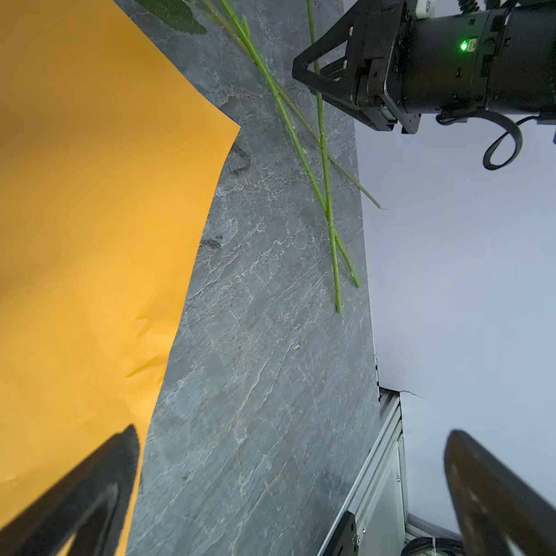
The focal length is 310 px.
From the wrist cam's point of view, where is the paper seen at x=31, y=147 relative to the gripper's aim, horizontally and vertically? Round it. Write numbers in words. Eleven centimetres left / seven centimetres up.
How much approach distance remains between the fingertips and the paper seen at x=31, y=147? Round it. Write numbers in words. Nine centimetres.
